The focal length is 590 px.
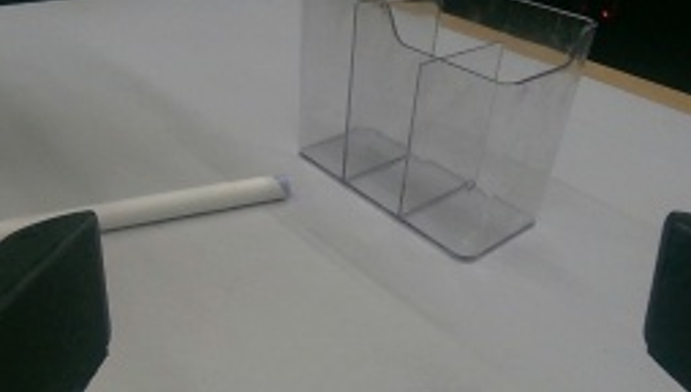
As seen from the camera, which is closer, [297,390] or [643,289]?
[297,390]

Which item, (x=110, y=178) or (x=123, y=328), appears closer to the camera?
(x=123, y=328)

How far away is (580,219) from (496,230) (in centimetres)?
6.5

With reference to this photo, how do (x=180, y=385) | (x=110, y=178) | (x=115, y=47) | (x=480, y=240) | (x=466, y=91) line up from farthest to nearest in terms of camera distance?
(x=115, y=47), (x=110, y=178), (x=480, y=240), (x=466, y=91), (x=180, y=385)

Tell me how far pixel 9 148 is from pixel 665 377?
32.9 cm

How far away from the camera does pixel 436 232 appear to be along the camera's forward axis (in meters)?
0.272

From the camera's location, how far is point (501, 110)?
8.87 inches

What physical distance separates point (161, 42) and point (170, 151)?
19.0 centimetres

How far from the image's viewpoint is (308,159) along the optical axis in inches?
13.06

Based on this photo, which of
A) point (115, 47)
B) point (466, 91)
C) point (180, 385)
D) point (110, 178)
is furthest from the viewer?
point (115, 47)

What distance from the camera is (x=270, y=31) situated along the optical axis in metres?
0.528

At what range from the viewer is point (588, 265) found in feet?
0.905

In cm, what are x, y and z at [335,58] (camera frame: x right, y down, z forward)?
(-0.5, -6.6, 28.4)

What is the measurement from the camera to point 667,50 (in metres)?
1.763

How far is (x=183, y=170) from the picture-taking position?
0.314 meters

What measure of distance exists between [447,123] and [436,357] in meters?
0.092

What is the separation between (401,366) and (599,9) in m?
1.928

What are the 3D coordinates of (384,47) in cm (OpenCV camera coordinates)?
(1.7, -6.4, 25.6)

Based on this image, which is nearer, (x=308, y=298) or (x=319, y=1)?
(x=308, y=298)

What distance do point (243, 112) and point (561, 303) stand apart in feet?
0.735

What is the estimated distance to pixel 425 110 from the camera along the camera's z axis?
250 millimetres

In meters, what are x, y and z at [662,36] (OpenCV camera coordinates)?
(0.918, -0.463, 1.764)

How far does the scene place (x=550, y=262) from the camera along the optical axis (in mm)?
274
